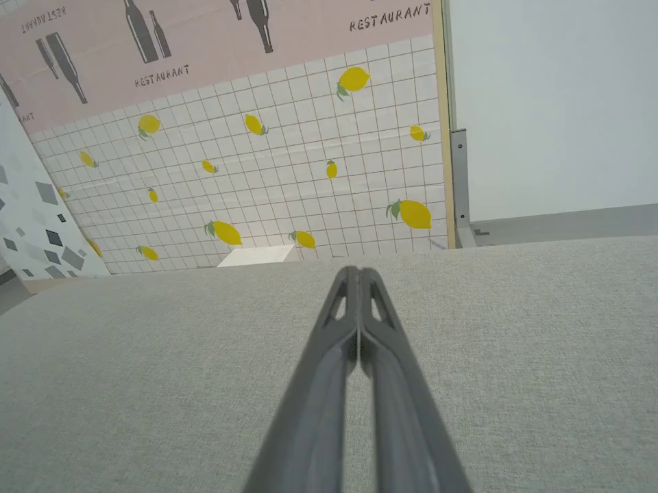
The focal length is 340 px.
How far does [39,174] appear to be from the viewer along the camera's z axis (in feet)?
3.80

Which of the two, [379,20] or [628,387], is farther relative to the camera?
[379,20]

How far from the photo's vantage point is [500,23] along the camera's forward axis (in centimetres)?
79.4

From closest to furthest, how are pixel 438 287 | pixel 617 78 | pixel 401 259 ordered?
pixel 438 287, pixel 401 259, pixel 617 78

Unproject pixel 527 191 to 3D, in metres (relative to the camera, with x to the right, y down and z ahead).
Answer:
(0.592, -0.164, 0.971)

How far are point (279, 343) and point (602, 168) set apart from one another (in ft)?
3.42

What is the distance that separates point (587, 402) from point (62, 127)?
136.8cm

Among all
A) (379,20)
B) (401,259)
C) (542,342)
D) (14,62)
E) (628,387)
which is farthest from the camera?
(14,62)

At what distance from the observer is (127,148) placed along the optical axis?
1.02 meters

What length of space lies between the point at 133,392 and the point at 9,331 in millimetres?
334

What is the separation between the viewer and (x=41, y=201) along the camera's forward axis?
1.22 meters

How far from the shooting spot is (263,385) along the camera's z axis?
274 mm

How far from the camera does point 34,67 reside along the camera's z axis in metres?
0.96

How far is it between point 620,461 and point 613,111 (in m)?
0.99

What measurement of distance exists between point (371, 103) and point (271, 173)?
0.33 m

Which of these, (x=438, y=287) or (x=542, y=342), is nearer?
(x=542, y=342)

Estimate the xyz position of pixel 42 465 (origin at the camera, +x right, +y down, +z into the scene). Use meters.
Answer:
(-0.218, 0.167, 0.257)

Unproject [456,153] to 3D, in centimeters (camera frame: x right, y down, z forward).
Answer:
(36.2, -26.4, 93.9)

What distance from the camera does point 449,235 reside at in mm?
903

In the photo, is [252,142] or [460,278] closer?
[460,278]

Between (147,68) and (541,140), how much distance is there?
1077mm

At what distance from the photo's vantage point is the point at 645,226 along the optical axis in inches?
36.74

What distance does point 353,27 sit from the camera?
28.80 inches
